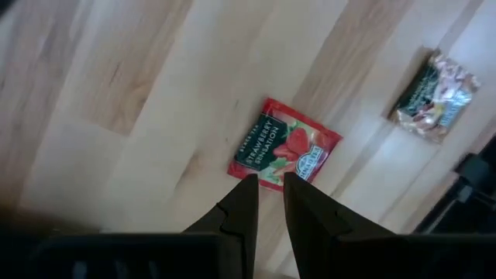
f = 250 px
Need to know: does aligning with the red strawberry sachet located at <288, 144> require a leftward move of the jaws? No
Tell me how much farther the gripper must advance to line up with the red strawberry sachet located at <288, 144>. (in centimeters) 8.9 centimeters ahead.
